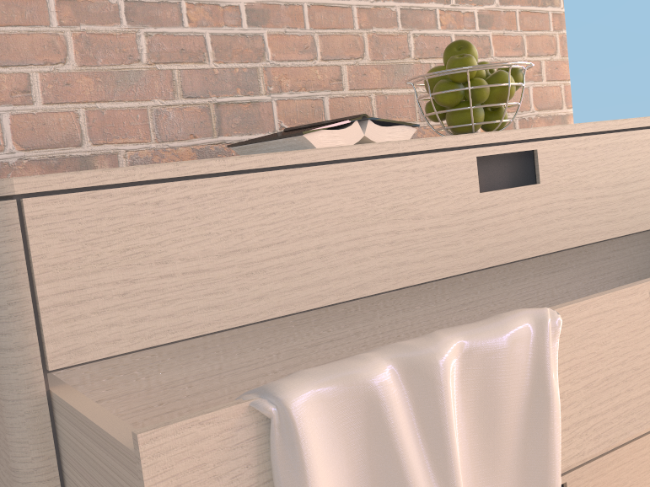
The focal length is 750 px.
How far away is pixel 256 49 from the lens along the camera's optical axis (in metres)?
1.23

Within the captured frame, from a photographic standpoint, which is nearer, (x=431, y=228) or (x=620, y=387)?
(x=620, y=387)

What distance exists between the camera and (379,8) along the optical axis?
1.36 meters

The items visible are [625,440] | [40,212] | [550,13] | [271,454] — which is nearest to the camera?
[271,454]

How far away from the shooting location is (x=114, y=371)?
786mm

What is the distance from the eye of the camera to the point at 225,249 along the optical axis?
0.70m

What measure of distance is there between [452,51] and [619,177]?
1.08ft

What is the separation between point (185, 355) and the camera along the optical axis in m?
0.83

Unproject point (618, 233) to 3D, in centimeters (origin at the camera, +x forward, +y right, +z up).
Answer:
(102, 40, 1)

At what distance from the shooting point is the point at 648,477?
107cm

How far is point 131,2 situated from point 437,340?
0.79 meters

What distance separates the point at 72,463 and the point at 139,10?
743 millimetres

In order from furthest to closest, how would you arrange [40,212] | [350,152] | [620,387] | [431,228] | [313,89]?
[313,89]
[431,228]
[350,152]
[620,387]
[40,212]

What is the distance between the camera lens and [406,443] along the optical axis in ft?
1.73

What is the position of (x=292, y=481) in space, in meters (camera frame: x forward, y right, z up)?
(0.48, -0.02, -0.15)

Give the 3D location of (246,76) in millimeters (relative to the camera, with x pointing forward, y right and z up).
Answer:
(1215, -127, 272)

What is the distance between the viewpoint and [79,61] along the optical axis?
1.07m

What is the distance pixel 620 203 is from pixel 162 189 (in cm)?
66

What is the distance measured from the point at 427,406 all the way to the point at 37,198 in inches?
13.8

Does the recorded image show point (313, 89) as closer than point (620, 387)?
No

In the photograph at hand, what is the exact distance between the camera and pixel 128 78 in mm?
1109

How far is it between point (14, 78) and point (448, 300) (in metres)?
0.67

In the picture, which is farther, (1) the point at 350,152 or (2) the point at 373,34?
(2) the point at 373,34
